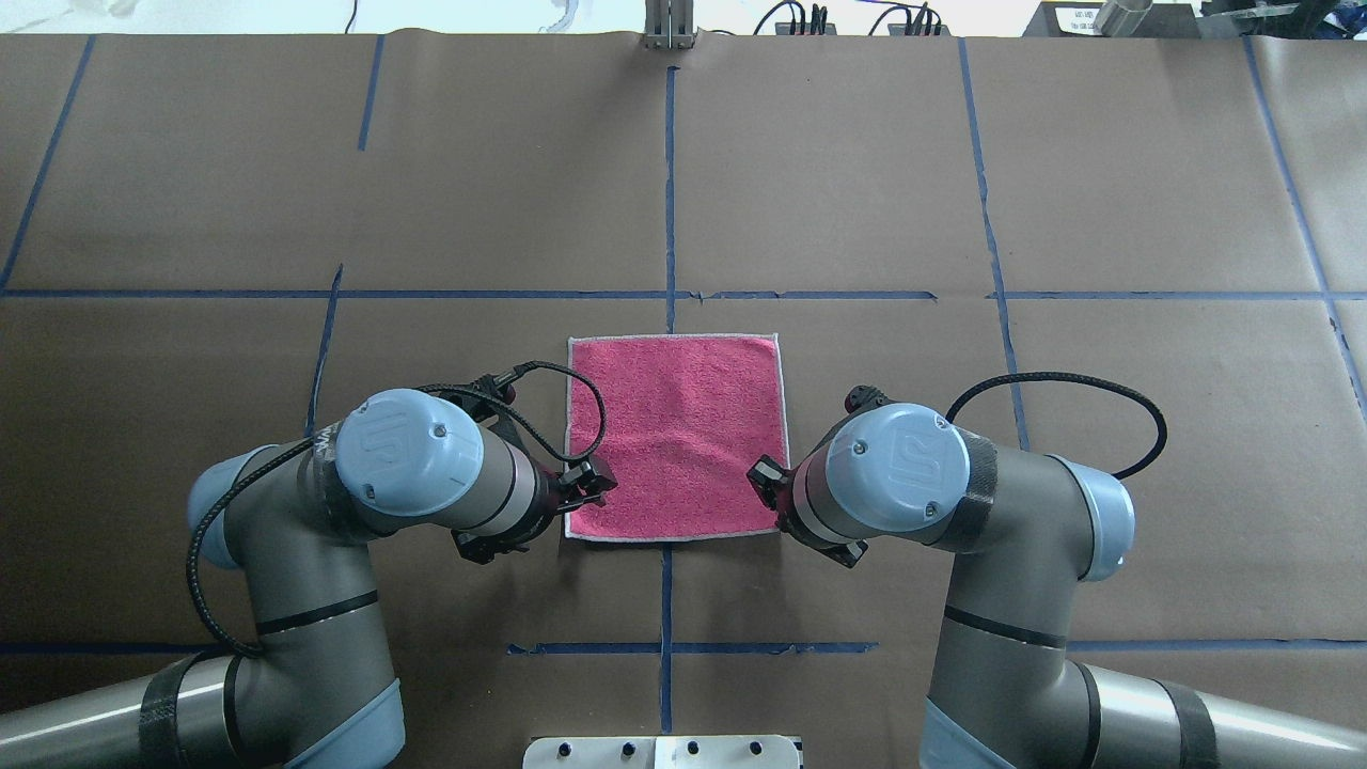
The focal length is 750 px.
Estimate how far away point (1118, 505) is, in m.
0.469
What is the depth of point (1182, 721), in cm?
45.0
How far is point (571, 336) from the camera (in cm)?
87.8
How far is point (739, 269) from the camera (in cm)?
91.2
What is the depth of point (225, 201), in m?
0.936
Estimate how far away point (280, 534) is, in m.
0.470
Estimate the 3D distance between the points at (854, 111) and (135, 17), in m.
1.132
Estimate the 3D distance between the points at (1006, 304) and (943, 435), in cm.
51.6
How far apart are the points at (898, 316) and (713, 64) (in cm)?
43.7
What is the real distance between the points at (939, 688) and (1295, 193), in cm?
89.7
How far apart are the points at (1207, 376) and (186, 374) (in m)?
1.173
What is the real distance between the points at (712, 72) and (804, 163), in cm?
19.0
